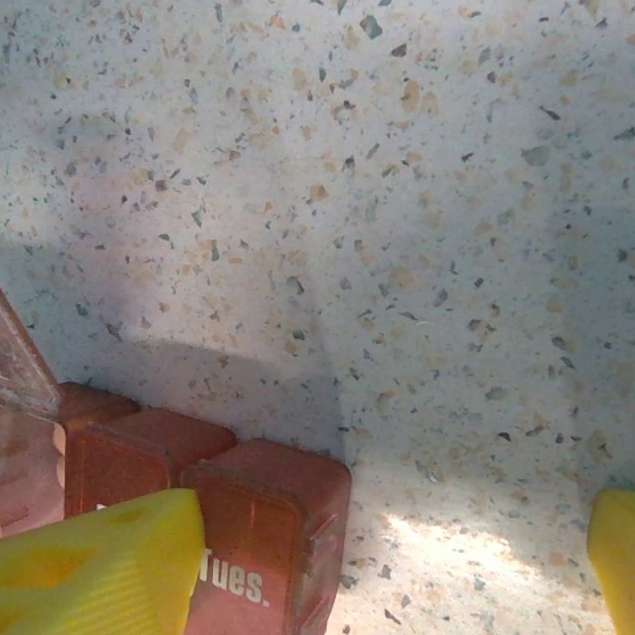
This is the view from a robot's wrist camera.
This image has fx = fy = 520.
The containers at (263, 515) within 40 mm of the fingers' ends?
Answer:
yes
